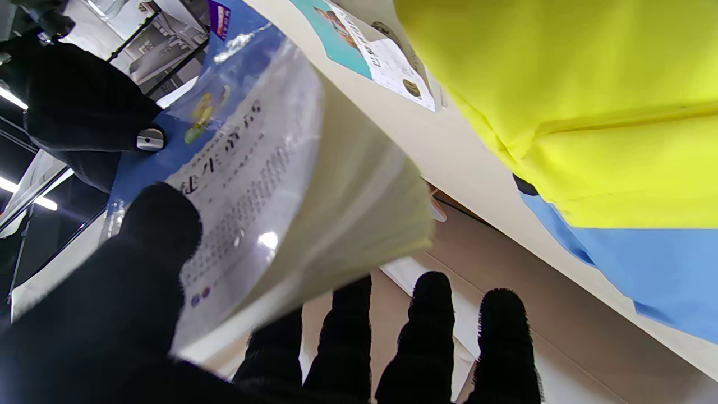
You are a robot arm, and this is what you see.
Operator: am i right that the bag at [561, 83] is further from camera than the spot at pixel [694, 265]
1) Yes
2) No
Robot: 2
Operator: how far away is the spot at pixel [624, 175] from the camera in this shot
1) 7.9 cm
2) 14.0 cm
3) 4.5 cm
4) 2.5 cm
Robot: 2
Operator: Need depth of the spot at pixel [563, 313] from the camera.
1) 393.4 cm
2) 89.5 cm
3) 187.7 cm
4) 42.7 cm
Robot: 4
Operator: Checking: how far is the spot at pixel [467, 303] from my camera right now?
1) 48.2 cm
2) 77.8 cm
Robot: 1
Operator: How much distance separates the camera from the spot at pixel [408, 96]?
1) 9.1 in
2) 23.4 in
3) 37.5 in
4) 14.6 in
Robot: 4
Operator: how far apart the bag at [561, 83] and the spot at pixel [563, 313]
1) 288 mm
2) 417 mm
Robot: 2
